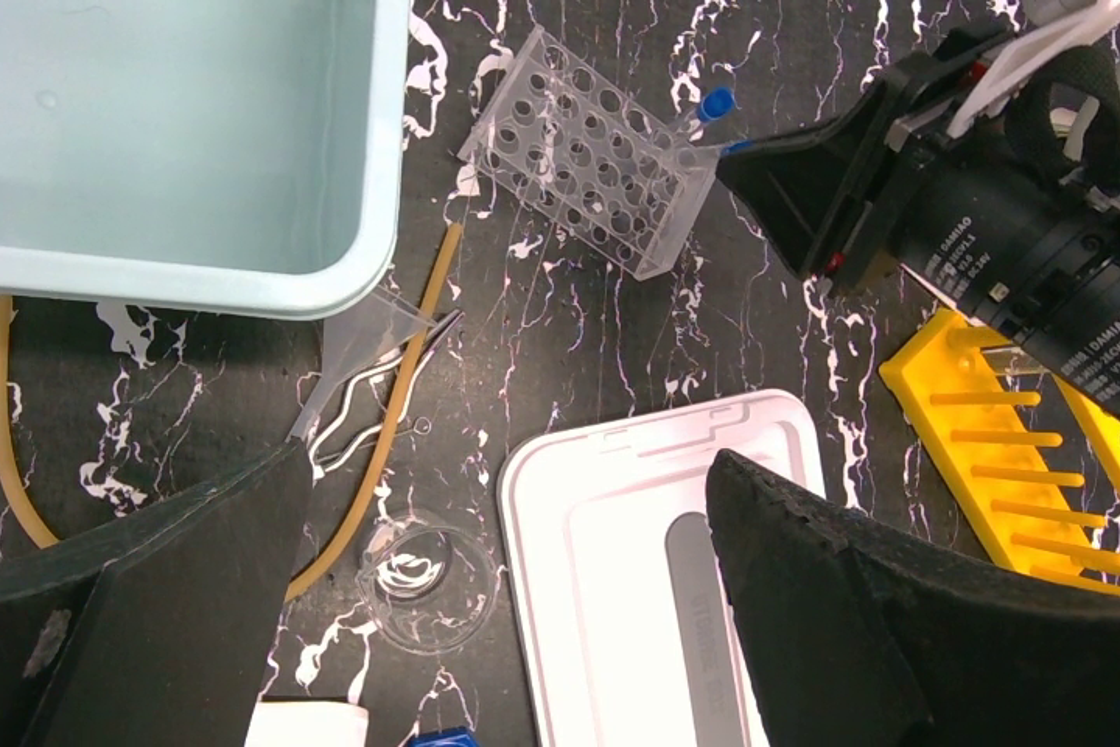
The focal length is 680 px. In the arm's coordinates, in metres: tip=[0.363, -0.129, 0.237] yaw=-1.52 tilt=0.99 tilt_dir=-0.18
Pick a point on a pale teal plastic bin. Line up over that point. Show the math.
Pale teal plastic bin: pixel (134, 151)
Where the gripper would land: (371, 439)
Offset right in the picture ~ -0.115 m
Offset up in the picture ~ 0.138 m
Picture right, in the arm's axes = (cos(yaw), sin(yaw)) = (cos(-1.52), sin(-1.52)) = (0.051, -0.999)
Picture up, in the arm's axes = (-sin(yaw), cos(yaw)) = (0.999, 0.051)
Move = offset right * picture right + offset up * picture up = -0.115 * (0.051, -0.999) + 0.138 * (0.999, 0.051) = (0.132, 0.122) m
Target = tip + move = (0.363, -0.129) + (0.132, 0.122) = (0.495, -0.007) m
Length of the move = sqrt(0.132**2 + 0.122**2) = 0.180 m
Lined up before moving (within 0.02 m)? 0.180 >= 0.02, so no
